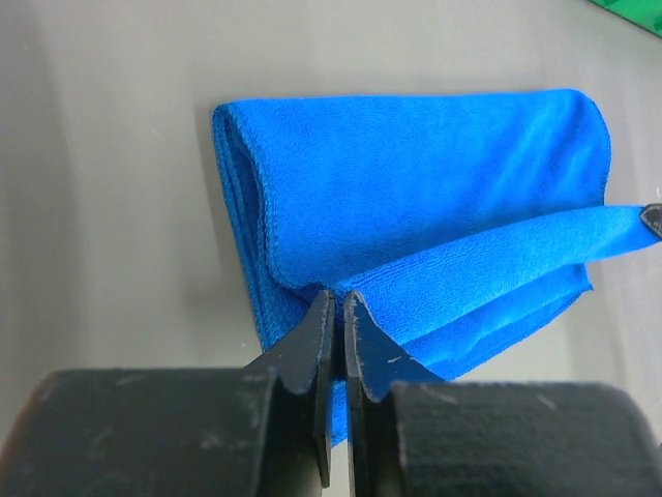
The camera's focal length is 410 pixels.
**Report the depth value at the spot at pixel (425, 221).
Options: 46 centimetres | 192 centimetres | 23 centimetres | 94 centimetres**
23 centimetres

**Tell me how far into the scene the spot at pixel (283, 254) sits, measured from the camera.
Options: 18 centimetres | 33 centimetres**
18 centimetres

**In this picture, how far from the camera is the spot at pixel (46, 337)?
Options: 114 centimetres | 57 centimetres | 14 centimetres | 29 centimetres**
14 centimetres

**What depth does the camera see the spot at pixel (24, 60) at?
Options: 8 centimetres | 26 centimetres | 48 centimetres | 14 centimetres**
14 centimetres

**From the spot at pixel (158, 167), how far is the spot at pixel (222, 216)?
Options: 3 centimetres | 7 centimetres**
3 centimetres

